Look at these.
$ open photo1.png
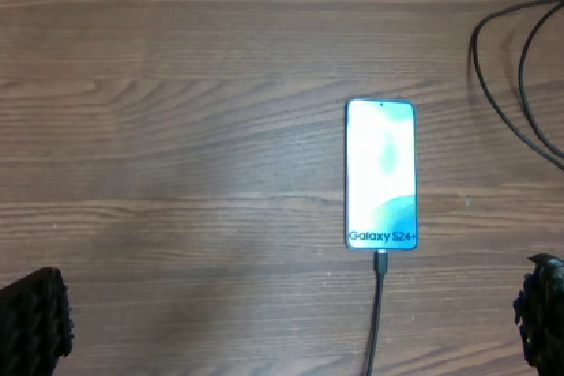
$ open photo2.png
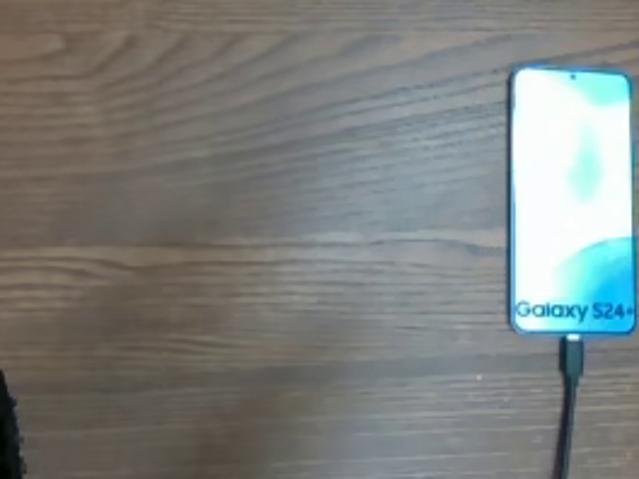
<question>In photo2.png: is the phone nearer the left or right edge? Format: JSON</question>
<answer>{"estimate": "right"}</answer>
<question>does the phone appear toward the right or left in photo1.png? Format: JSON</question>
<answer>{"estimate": "right"}</answer>
